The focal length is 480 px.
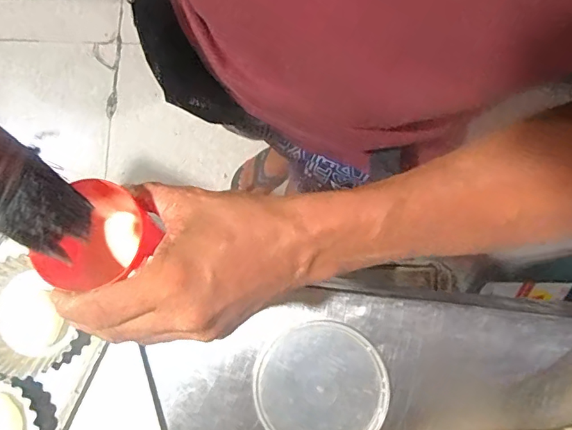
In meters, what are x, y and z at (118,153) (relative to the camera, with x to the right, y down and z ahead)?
(-0.450, -0.166, 1.231)

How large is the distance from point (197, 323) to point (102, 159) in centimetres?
107.7

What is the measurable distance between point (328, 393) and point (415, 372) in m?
0.08

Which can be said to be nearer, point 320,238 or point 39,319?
point 320,238

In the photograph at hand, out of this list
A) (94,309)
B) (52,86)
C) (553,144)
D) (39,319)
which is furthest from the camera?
(52,86)

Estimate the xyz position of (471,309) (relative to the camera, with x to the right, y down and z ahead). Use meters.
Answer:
(0.163, 0.084, 0.451)

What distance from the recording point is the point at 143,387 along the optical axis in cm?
41.9

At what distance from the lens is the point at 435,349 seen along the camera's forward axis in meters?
0.45

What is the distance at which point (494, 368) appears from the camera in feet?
1.47

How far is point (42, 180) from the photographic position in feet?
0.79

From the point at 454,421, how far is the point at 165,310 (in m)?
0.31

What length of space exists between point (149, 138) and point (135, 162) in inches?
3.00

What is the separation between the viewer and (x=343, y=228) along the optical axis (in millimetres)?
277

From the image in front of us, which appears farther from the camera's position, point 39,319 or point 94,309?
point 39,319

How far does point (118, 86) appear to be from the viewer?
4.122 ft

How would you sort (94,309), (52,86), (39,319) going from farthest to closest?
(52,86)
(39,319)
(94,309)

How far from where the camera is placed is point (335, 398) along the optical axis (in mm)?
431

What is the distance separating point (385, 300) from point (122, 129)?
39.58 inches

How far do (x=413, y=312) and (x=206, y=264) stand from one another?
257 millimetres

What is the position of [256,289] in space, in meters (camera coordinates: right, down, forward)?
(-0.018, 0.042, 0.273)

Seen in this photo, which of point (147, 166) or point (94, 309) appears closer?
point (94, 309)

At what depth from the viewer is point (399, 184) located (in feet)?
0.94

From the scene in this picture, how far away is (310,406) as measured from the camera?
1.412ft
